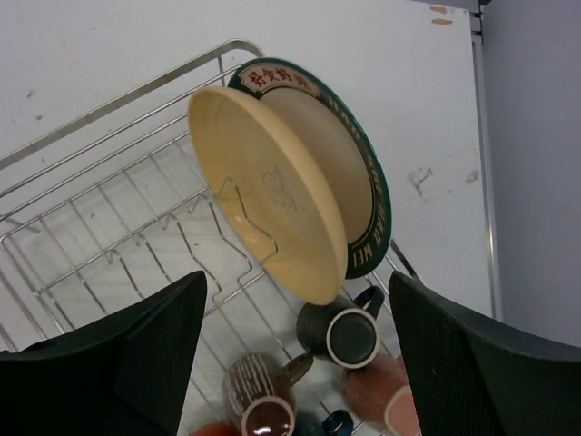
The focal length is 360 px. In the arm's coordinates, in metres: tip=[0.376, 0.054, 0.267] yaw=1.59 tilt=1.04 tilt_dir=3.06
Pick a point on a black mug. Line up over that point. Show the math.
Black mug: at (338, 331)
Going straight down, the gripper lands at: (257, 273)
Gap right in the picture ≈ 0.063 m
Gap up in the picture ≈ -0.049 m
Picture right, in the arm's axes = (cos(yaw), sin(yaw)) = (cos(1.59), sin(1.59)) = (-0.019, 1.000)
Picture up, in the arm's axes = (-sin(yaw), cos(yaw)) = (-1.000, -0.019)
Move = gap right × picture right + gap up × picture up = 0.063 × (-0.019, 1.000) + (-0.049) × (-1.000, -0.019) = (0.048, 0.064) m
Target = tip + move = (0.376, 0.054) + (0.048, 0.064) = (0.424, 0.118) m
Length of the move = √(0.048² + 0.064²) = 0.080 m
Already lined up (within 0.02 m)? 0.080 ≥ 0.02, so no
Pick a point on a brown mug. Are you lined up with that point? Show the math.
Brown mug: at (376, 391)
Going straight down, the gripper lands at: (257, 273)
Gap right in the picture ≈ 0.099 m
Gap up in the picture ≈ -0.102 m
Picture right, in the arm's axes = (cos(yaw), sin(yaw)) = (cos(1.59), sin(1.59)) = (-0.019, 1.000)
Picture up, in the arm's axes = (-sin(yaw), cos(yaw)) = (-1.000, -0.019)
Move = gap right × picture right + gap up × picture up = 0.099 × (-0.019, 1.000) + (-0.102) × (-1.000, -0.019) = (0.100, 0.101) m
Target = tip + move = (0.376, 0.054) + (0.100, 0.101) = (0.476, 0.155) m
Length of the move = √(0.100² + 0.101²) = 0.142 m
Lined up (within 0.02 m)? 0.142 ≥ 0.02, so no
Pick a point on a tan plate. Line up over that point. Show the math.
Tan plate: at (245, 144)
Going straight down, the gripper lands at: (257, 273)
Gap right in the picture ≈ -0.019 m
Gap up in the picture ≈ 0.103 m
Picture right, in the arm's axes = (cos(yaw), sin(yaw)) = (cos(1.59), sin(1.59)) = (-0.019, 1.000)
Picture up, in the arm's axes = (-sin(yaw), cos(yaw)) = (-1.000, -0.019)
Move = gap right × picture right + gap up × picture up = -0.019 × (-0.019, 1.000) + 0.103 × (-1.000, -0.019) = (-0.103, -0.021) m
Target = tip + move = (0.376, 0.054) + (-0.103, -0.021) = (0.273, 0.033) m
Length of the move = √((-0.103)² + (-0.021)²) = 0.105 m
Already lined up (within 0.02 m)? 0.105 ≥ 0.02, so no
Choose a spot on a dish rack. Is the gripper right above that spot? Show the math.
Dish rack: at (105, 222)
Going straight down, the gripper lands at: (257, 273)
Gap right in the picture ≈ -0.160 m
Gap up in the picture ≈ 0.053 m
Picture right, in the arm's axes = (cos(yaw), sin(yaw)) = (cos(1.59), sin(1.59)) = (-0.019, 1.000)
Picture up, in the arm's axes = (-sin(yaw), cos(yaw)) = (-1.000, -0.019)
Move = gap right × picture right + gap up × picture up = -0.160 × (-0.019, 1.000) + 0.053 × (-1.000, -0.019) = (-0.050, -0.161) m
Target = tip + move = (0.376, 0.054) + (-0.050, -0.161) = (0.326, -0.107) m
Length of the move = √((-0.050)² + (-0.161)²) = 0.169 m
Lined up (within 0.02 m)? 0.169 ≥ 0.02, so no
